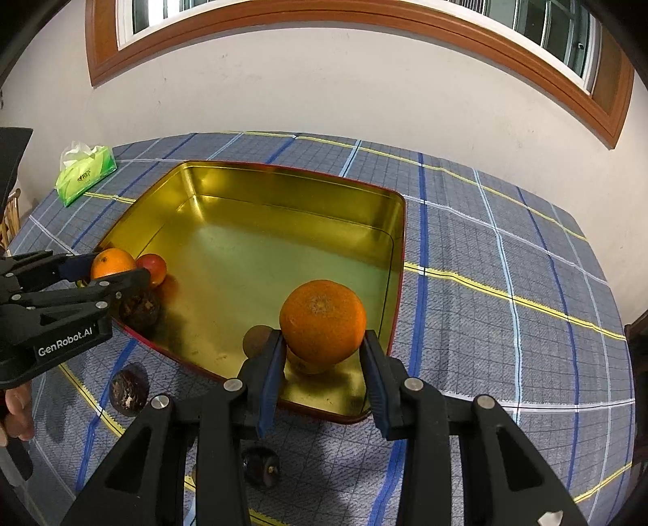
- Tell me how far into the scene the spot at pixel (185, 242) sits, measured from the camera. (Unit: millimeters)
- Roughly 215 millimeters
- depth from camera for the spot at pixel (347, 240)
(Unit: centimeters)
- Roughly 22.3 centimeters
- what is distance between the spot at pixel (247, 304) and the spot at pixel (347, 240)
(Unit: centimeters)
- Roughly 10.4 centimeters
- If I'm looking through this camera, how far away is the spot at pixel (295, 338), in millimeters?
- Roughly 105 millimeters
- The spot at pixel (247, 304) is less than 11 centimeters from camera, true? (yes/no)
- No
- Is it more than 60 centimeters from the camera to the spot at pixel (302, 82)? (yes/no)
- No
